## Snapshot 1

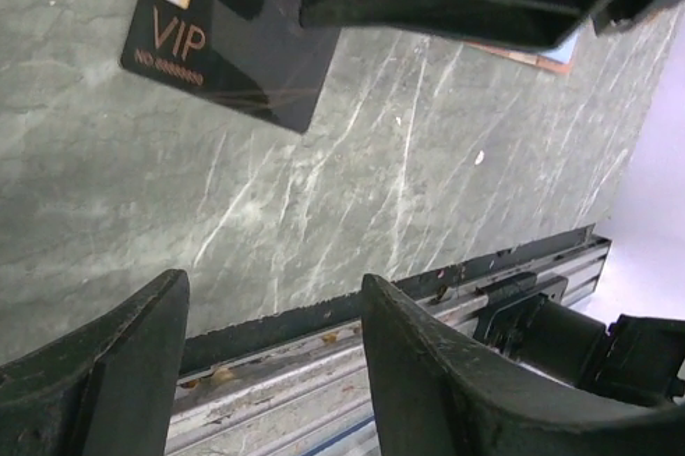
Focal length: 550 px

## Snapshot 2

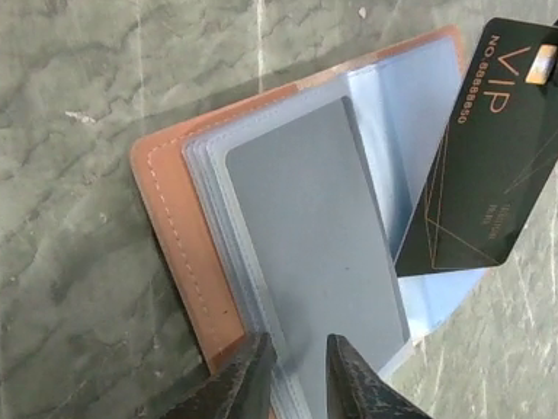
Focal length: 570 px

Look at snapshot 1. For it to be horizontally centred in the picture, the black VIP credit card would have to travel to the right.
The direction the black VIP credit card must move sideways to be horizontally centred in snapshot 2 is left.
